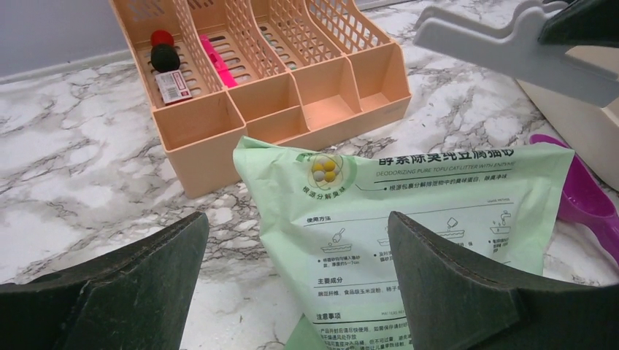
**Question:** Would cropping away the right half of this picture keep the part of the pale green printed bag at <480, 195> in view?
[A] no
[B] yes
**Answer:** A

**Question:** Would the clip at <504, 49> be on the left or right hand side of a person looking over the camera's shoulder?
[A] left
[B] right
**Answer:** B

